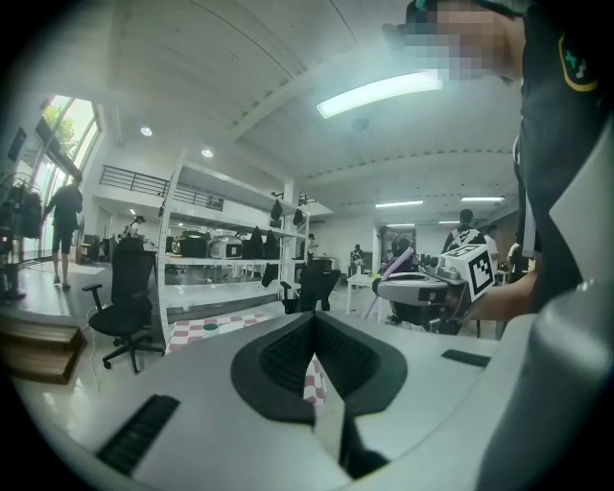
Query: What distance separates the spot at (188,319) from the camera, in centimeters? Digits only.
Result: 142.3
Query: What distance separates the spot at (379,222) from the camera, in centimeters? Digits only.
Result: 547.9
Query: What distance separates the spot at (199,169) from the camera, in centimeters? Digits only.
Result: 105.2
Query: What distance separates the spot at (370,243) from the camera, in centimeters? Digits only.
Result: 539.7
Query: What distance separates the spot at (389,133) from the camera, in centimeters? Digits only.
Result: 162.6
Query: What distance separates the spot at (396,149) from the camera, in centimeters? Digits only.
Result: 190.0
